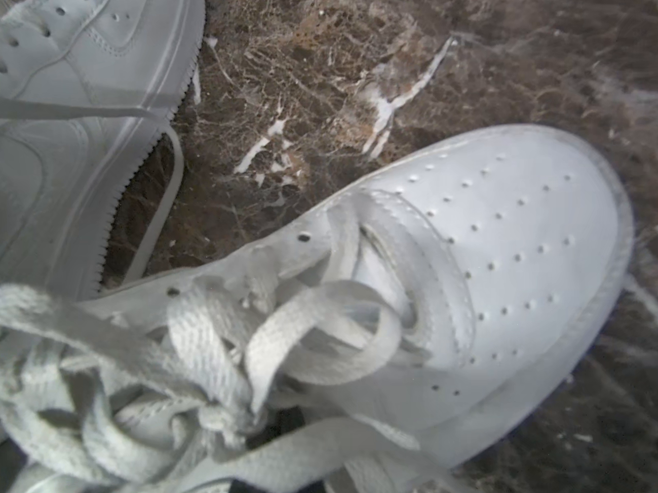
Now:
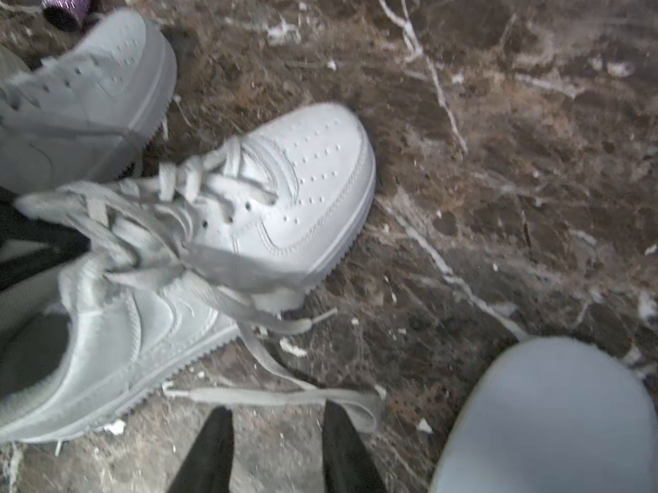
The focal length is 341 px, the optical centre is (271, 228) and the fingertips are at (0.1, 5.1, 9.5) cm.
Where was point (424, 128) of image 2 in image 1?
[630, 69]
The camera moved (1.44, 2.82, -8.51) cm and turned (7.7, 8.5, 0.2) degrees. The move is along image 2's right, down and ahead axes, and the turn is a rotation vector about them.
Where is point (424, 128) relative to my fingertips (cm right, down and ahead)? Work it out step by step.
Match in image 1: (630, 69)
Lens distortion: small
Corrected for the turn = (630, 69) rotated by (-7.7, -8.5, -0.2) degrees = (524, 136)
Shift in x = 524 - 424 = 100 px
Pixels from centre = 524 - 271 = 253 px
Depth = (focal length × move right - pixels from centre × move ahead) / shift = (341 × 1.44 - 253 × (-8.51)) / 100 = (491.04 - (-2153.03)) / 100 = 2644.07 / 100 = 26.4 cm
Right of the camera ≈ 11.8 cm
Down from the camera ≈ -7.2 cm
From the fingertips = (right, down, depth) - fingertips = (11.8, -7.2, 26.4) - (0.1, 5.1, 9.5) = (11.7, -12.3, 16.9) cm
Would closing now pinch that exact spot? no
